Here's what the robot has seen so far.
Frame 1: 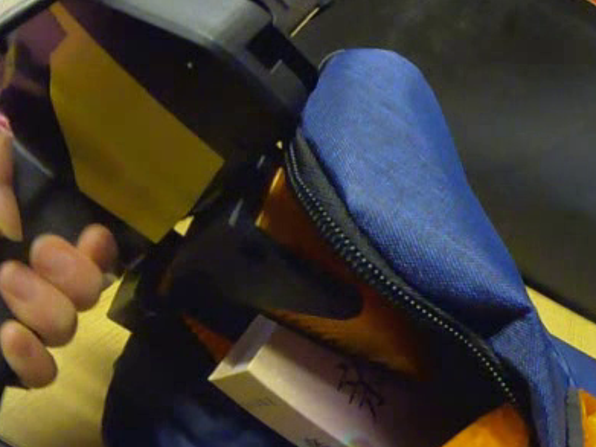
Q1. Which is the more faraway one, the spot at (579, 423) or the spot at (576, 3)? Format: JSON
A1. {"answer": "spot at (576, 3)"}

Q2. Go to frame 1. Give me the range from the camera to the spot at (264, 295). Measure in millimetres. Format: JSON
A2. {"answer_mm": 150}

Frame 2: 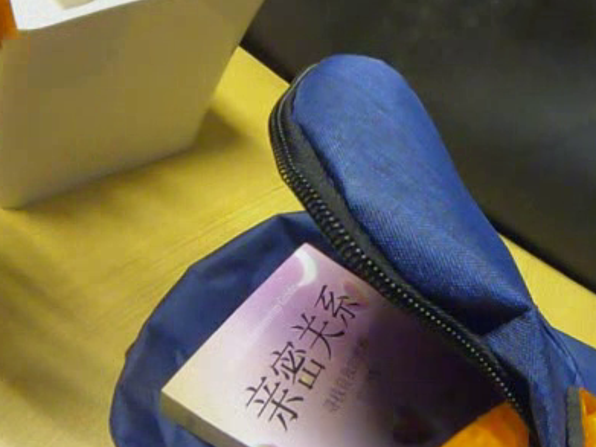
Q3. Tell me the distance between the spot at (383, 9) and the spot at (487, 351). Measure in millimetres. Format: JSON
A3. {"answer_mm": 451}

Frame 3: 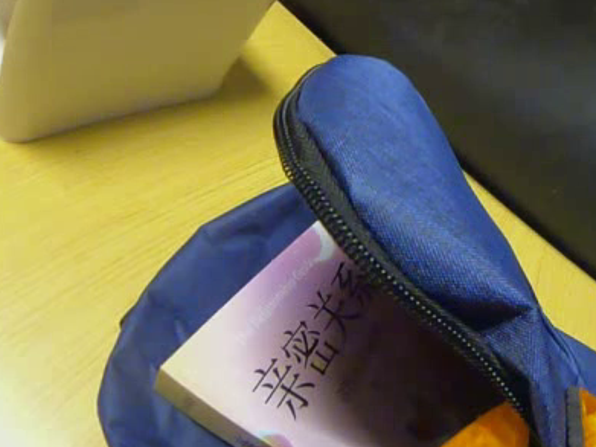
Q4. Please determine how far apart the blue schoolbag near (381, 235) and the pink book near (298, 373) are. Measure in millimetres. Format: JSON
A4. {"answer_mm": 88}

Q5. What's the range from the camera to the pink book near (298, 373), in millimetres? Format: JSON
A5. {"answer_mm": 172}

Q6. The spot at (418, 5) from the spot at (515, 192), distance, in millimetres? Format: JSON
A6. {"answer_mm": 247}

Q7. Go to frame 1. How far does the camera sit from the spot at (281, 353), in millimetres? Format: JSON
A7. {"answer_mm": 166}

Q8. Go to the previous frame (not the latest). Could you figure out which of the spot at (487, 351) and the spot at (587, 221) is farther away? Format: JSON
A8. {"answer": "spot at (587, 221)"}

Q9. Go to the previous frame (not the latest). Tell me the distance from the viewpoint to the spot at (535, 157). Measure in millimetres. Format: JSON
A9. {"answer_mm": 443}

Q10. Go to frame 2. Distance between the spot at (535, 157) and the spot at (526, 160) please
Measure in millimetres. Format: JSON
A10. {"answer_mm": 10}

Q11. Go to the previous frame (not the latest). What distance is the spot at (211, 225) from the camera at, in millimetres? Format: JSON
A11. {"answer_mm": 366}

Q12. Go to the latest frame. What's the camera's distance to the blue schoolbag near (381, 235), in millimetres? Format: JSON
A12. {"answer_mm": 109}

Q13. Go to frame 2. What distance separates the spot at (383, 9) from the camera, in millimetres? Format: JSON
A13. {"answer_mm": 459}

